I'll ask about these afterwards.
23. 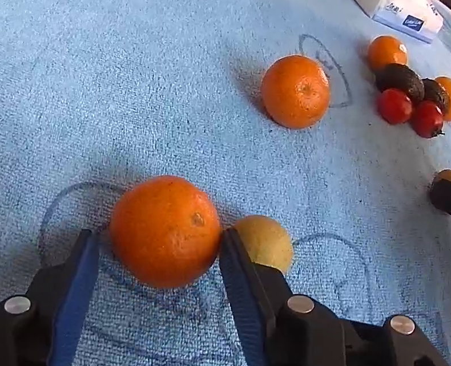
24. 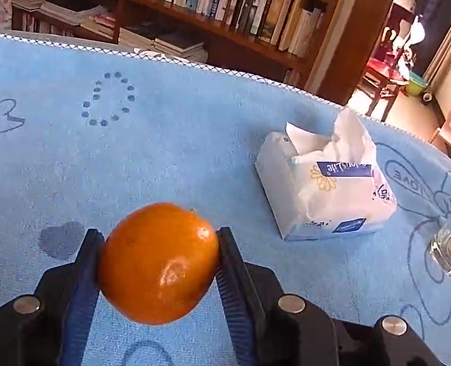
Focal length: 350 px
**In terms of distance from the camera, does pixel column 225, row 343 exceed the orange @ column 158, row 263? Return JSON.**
{"answer": true}

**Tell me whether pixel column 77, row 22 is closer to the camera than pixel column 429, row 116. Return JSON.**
{"answer": true}

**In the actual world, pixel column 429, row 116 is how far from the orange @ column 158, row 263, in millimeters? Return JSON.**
{"answer_mm": 4167}

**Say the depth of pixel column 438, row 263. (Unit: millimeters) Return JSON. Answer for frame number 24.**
{"answer_mm": 341}

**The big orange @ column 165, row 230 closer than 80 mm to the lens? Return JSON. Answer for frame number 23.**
{"answer": false}

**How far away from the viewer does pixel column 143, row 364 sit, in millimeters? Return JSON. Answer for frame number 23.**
{"answer_mm": 105}

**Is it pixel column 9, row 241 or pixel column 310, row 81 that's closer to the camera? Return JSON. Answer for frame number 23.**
{"answer": "pixel column 9, row 241"}

